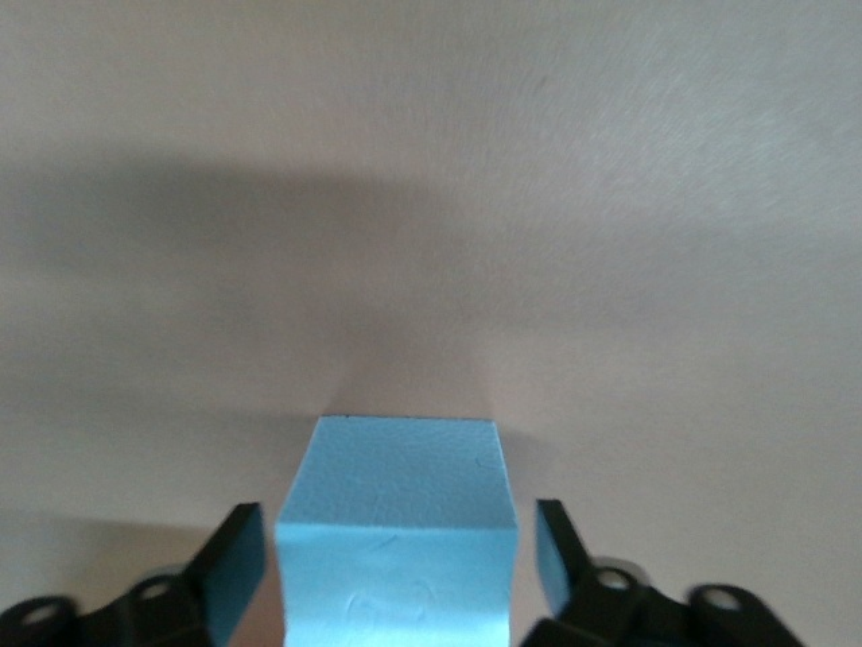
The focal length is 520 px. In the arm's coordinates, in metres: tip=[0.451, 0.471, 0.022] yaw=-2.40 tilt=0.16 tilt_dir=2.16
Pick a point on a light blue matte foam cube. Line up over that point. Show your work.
Light blue matte foam cube: at (396, 529)
Going straight down, the gripper lands at: (399, 515)
Offset right in the picture ≈ 0.003 m
Offset up in the picture ≈ 0.023 m (measured in the arm's xy plane; from this camera angle, the point appears below the landing spot)
Picture right, in the arm's axes = (cos(yaw), sin(yaw)) = (cos(-2.40), sin(-2.40)) = (-0.737, -0.675)
Picture up, in the arm's axes = (-sin(yaw), cos(yaw)) = (0.675, -0.737)
Move = offset right * picture right + offset up * picture up = 0.003 * (-0.737, -0.675) + 0.023 * (0.675, -0.737) = (0.013, -0.019) m
Goal = tip + move = (0.451, 0.471) + (0.013, -0.019) = (0.464, 0.452) m
Distance to move = sqrt(0.013^2 + (-0.019)^2) = 0.023 m
Lined up before the move (within 0.02 m)? 0.023 >= 0.02, so no
